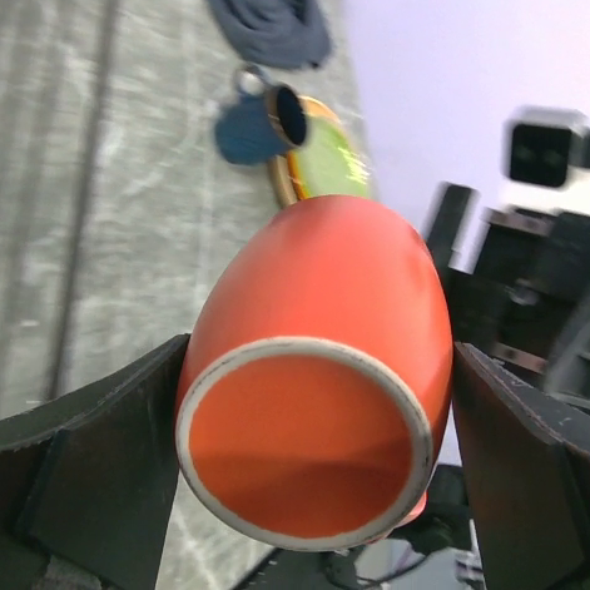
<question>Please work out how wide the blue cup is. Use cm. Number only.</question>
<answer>8.0</answer>
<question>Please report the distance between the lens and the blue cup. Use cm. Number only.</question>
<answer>45.0</answer>
